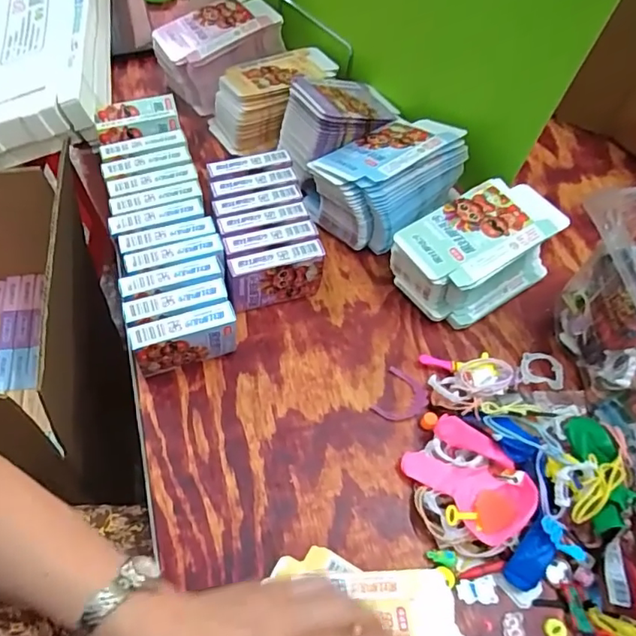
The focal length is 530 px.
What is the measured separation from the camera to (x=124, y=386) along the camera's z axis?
3.122ft

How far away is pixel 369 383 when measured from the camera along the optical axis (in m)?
0.516

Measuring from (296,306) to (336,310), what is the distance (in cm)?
4.1

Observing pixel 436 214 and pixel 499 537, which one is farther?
pixel 436 214

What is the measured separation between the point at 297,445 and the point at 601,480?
24.4cm

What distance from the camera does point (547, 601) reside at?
44.1 cm

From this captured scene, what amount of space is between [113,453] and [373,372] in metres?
0.619

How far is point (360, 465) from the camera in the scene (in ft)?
1.559

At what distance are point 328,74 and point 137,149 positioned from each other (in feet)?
0.836

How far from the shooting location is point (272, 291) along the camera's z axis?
523 mm

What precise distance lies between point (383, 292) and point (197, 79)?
35.8 centimetres

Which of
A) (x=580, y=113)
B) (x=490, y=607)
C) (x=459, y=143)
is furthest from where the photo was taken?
(x=580, y=113)

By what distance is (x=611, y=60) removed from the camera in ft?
2.193

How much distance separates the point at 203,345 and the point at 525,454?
28.2 cm

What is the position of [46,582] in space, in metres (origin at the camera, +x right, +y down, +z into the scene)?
(-0.151, 0.147, 0.282)

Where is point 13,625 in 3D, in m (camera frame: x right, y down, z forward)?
(-0.200, 0.202, 0.332)

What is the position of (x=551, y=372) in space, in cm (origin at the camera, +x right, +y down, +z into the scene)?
(22.2, 5.3, 54.3)

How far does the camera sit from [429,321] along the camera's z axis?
563 mm

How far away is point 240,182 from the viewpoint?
1.777 ft

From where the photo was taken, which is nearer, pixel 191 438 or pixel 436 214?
pixel 191 438

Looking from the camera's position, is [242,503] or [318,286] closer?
[242,503]

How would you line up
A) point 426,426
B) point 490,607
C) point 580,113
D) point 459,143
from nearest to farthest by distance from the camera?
point 490,607, point 426,426, point 459,143, point 580,113

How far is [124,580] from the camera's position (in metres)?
0.295
